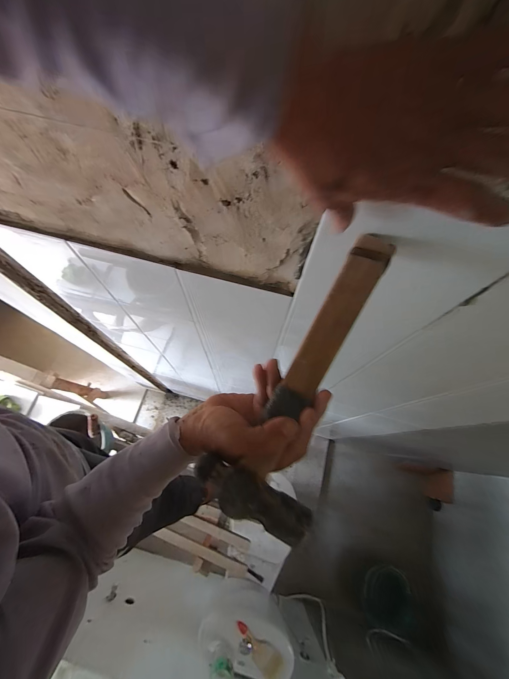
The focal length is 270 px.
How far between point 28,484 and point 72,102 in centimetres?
39.2

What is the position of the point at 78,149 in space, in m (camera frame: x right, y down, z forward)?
(-0.196, -0.208, 0.298)

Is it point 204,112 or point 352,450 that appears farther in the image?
point 352,450

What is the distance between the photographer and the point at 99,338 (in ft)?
3.30

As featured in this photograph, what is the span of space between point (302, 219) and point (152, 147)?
17.2cm

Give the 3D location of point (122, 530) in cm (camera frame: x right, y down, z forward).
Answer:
(-14.7, 21.2, 27.9)

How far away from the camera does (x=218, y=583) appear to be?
4.053 ft

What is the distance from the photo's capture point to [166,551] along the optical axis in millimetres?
1498

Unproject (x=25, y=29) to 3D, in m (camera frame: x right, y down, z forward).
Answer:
(-0.108, -0.144, 0.128)

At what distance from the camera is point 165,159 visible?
11.20 inches

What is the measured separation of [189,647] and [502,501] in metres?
1.61

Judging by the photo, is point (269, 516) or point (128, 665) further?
point (128, 665)

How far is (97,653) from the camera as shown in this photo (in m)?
0.93

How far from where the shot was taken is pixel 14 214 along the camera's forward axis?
43.5 centimetres

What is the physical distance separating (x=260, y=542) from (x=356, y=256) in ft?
5.11

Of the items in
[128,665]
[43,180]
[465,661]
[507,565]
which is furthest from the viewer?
[507,565]

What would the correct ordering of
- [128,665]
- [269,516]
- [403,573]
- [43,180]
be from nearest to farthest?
[269,516] < [43,180] < [128,665] < [403,573]

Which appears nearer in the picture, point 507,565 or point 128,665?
point 128,665

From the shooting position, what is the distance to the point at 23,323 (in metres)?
1.94

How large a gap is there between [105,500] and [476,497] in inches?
78.72

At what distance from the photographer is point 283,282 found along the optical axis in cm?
42.3

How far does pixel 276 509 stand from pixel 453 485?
2000 millimetres

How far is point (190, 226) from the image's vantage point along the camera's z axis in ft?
1.19
